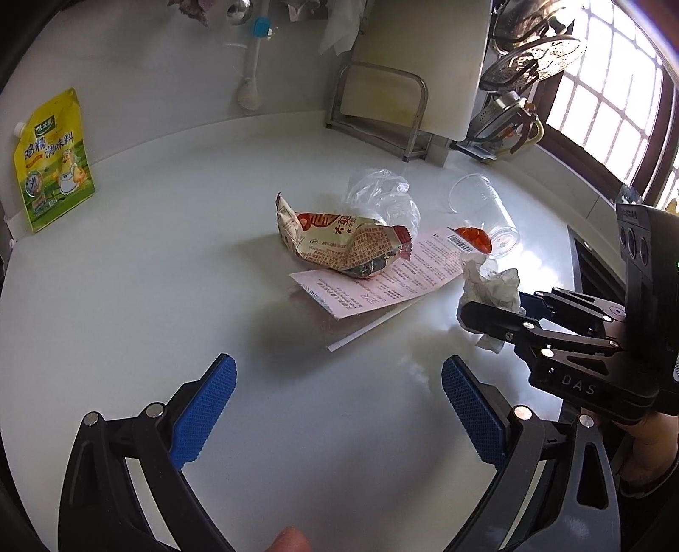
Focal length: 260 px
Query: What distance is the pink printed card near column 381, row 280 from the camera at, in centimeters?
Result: The camera is 17.2 centimeters from the pink printed card near column 381, row 280.
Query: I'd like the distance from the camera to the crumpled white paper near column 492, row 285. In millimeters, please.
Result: That's 144 millimeters.
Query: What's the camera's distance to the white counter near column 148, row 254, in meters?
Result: 0.182 meters from the camera.
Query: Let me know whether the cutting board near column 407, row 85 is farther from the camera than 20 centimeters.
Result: yes
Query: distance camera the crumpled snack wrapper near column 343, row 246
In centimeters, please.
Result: 18.1 centimeters, roughly.
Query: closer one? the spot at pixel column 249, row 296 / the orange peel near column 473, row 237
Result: Closer: the spot at pixel column 249, row 296
